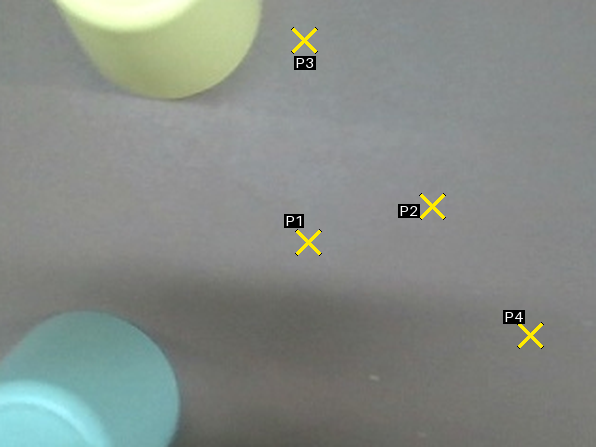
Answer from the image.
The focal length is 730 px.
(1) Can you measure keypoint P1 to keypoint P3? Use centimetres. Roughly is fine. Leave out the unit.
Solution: 8
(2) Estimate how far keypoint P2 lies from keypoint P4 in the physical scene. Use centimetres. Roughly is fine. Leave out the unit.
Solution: 7
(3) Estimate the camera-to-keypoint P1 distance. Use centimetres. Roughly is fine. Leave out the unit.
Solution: 30
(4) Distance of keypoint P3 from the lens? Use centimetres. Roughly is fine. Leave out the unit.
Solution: 30
